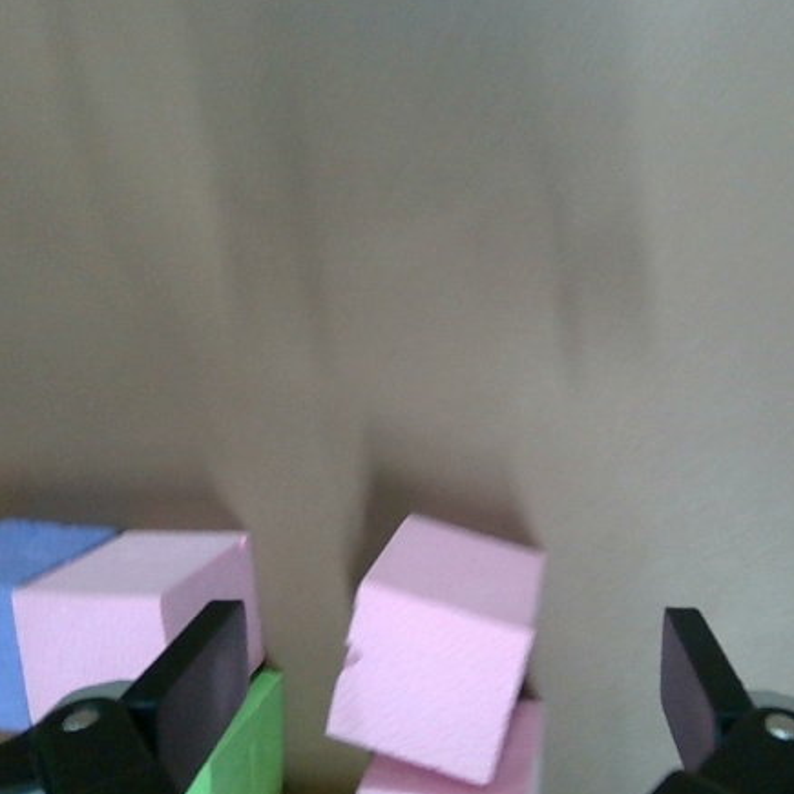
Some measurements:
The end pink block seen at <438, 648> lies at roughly 0.229 meters from the camera.
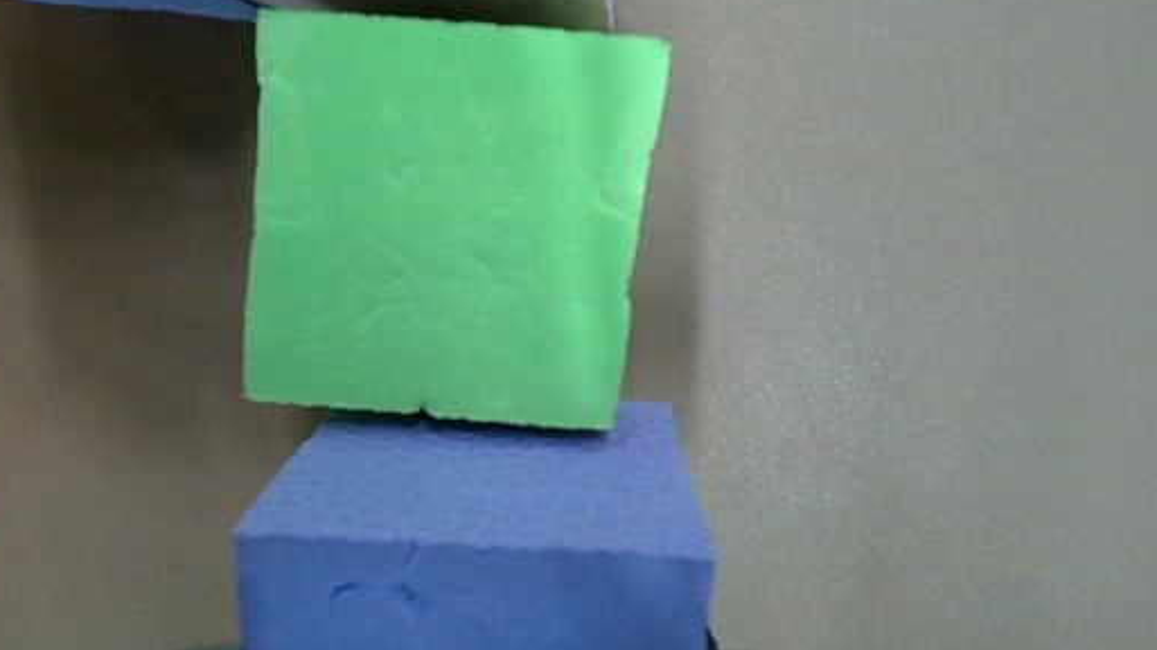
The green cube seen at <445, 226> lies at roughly 0.124 meters from the camera.
